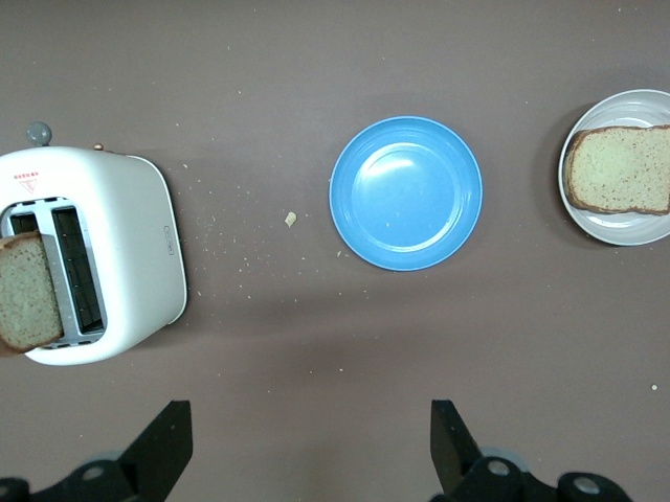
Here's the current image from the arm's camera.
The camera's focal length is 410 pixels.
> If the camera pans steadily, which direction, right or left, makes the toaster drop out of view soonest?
right
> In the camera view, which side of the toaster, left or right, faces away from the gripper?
left
